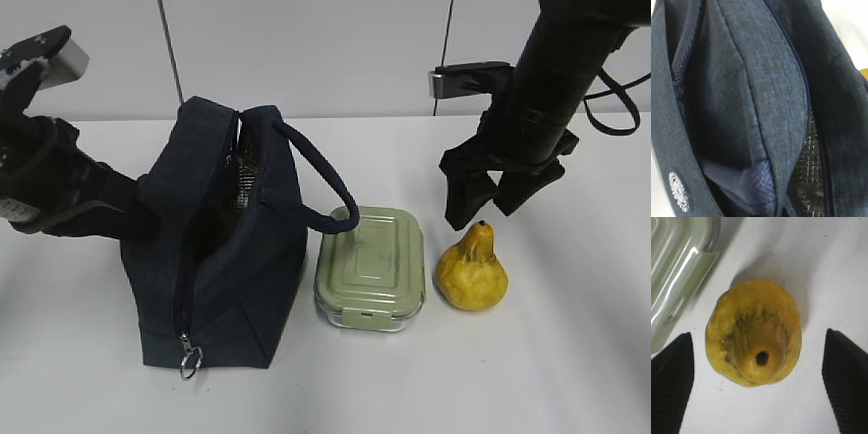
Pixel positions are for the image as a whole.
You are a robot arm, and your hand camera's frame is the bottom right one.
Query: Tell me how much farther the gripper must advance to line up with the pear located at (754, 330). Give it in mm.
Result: 17 mm.
